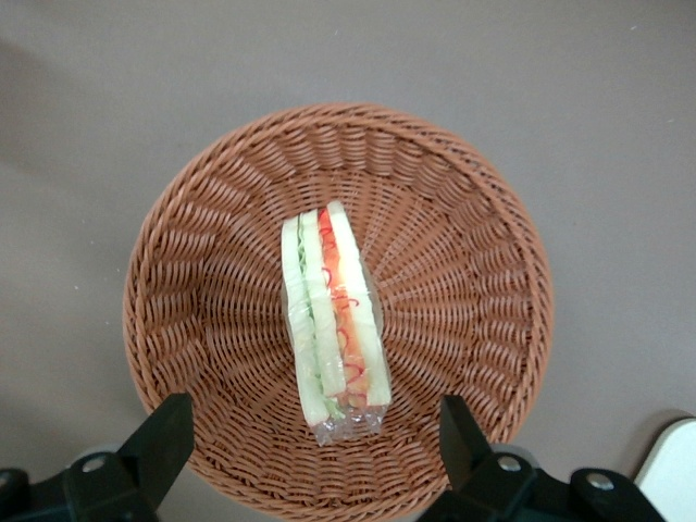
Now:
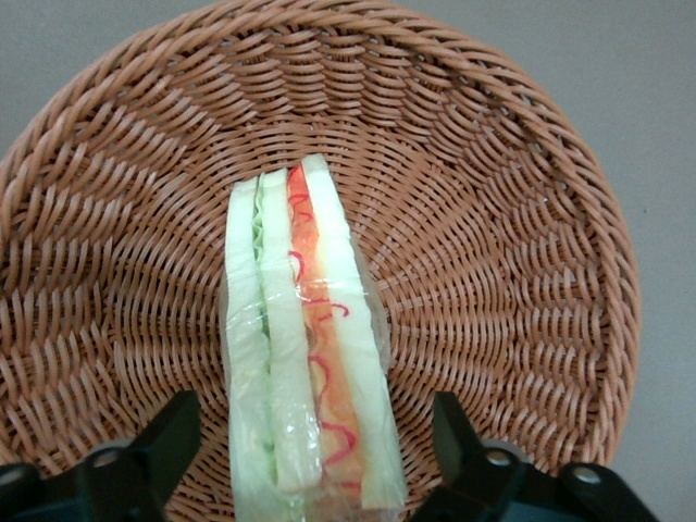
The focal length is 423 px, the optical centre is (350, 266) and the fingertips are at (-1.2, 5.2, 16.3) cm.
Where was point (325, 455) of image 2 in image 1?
[347, 378]
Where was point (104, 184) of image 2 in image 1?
[201, 225]
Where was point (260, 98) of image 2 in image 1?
[298, 163]
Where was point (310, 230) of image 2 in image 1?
[334, 253]
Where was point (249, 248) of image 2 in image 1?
[297, 266]
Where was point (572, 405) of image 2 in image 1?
[512, 361]
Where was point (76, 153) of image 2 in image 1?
[187, 209]
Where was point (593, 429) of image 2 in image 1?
[523, 376]
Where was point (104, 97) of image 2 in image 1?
[205, 175]
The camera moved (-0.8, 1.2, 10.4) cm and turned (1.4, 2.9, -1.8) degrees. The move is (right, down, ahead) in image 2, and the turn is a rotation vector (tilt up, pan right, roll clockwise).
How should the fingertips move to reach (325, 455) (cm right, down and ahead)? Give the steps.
In image 1: (347, 378)
Lens distortion: small
With the camera's turn undone = (347, 378) rotated by (-1.4, -2.9, 1.8) degrees = (322, 389)
Shift in y = 389 − 455 = -66 px
Pixels from centre = 389 − 266 = 123 px
Depth = (focal length × move down − pixels from centre × move ahead) ÷ shift = (423 × 1.2 − 123 × 10.4) ÷ (-66) = (507.6 − 1279.2) ÷ (-66) = -771.6 ÷ (-66) = 11.7 cm
Right of the camera = (x − centre x) × depth ÷ focal length = (325 − 350) × 11.7 ÷ 423 = -0.7 cm
Down from the camera = (y − centre y) × depth ÷ focal length = (455 − 266) × 11.7 ÷ 423 = 5.2 cm
Offset = (right, down, depth) − fingertips = (-0.7, 5.2, 11.7) − (-1.2, 5.2, 16.3) = (0.5, 0.0, -4.6) cm
Between the fingers? maybe
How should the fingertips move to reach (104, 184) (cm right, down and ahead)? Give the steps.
In image 1: (201, 225)
Lens distortion: small
With the camera's turn undone = (201, 225) rotated by (-1.4, -2.9, 1.8) degrees = (178, 230)
Shift in x = 178 − 104 = 74 px
Pixels from centre = 178 − 350 = -172 px
Depth = (focal length × move right − pixels from centre × move ahead) ÷ shift = (423 × (-0.8) − (-172) × 10.4) ÷ 74 = (-338.4 − (-1788.8)) ÷ 74 = 1450.4 ÷ 74 = 19.6 cm
Right of the camera = (x − centre x) × depth ÷ focal length = (104 − 350) × 19.6 ÷ 423 = -11.4 cm
Down from the camera = (y − centre y) × depth ÷ focal length = (184 − 266) × 19.6 ÷ 423 = -3.8 cm
Offset = (right, down, depth) − fingertips = (-11.4, -3.8, 19.6) − (-1.2, 5.2, 16.3) = (-10.2, -9.0, 3.3) cm
Between the fingers? no
